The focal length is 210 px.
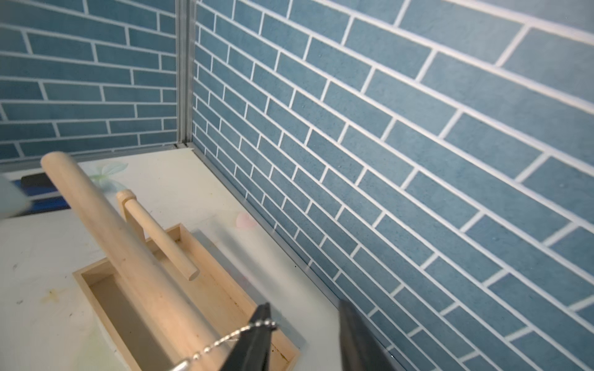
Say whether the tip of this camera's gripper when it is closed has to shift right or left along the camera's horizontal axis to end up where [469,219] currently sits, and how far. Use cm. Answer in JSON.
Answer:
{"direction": "right", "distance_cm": 22.5}

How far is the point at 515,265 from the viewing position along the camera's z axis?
25.7 cm

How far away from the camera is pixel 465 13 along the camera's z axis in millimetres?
231

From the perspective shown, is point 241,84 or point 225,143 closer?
point 241,84

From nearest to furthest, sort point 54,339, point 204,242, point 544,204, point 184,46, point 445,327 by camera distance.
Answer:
point 544,204 → point 54,339 → point 445,327 → point 204,242 → point 184,46

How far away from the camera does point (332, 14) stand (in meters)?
0.318

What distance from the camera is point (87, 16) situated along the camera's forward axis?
0.415m

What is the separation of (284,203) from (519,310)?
0.412 meters

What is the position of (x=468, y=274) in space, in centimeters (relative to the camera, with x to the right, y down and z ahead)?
(23.8, 10.7, 29.3)

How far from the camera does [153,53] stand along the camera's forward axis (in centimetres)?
52.1

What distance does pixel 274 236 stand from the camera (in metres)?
0.527

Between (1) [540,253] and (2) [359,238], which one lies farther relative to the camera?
(2) [359,238]

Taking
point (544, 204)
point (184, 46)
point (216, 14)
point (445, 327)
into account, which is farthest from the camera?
point (184, 46)

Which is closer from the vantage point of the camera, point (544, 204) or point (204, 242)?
point (544, 204)

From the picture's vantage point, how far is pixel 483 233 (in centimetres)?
27.0

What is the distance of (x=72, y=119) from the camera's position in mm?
485

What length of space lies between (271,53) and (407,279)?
0.461m

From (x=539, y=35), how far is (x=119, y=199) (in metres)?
0.494

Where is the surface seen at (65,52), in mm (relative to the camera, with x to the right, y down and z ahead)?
(-473, -264, 420)

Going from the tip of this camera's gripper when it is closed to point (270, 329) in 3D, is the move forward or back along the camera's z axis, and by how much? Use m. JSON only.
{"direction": "back", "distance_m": 0.018}

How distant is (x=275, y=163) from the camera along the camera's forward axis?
48.3cm

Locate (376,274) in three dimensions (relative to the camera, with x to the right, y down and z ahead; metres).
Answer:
(0.142, 0.143, 0.390)

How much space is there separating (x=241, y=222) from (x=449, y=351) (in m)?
0.457

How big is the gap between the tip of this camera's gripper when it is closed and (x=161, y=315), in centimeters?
7.9

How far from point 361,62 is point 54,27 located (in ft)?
1.879

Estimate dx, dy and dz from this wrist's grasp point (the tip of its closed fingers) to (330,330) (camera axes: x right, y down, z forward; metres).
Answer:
(0.058, 0.192, 0.297)

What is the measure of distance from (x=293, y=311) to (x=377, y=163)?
0.294m
